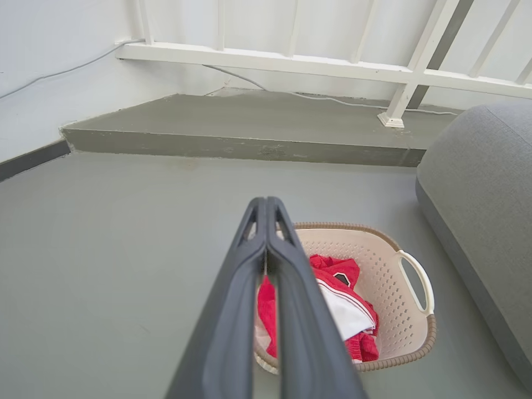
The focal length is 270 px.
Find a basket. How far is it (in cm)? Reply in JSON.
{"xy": [338, 240], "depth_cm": 52.5}
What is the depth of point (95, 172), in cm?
72.6
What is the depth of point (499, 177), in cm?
46.2
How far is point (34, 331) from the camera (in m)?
0.446
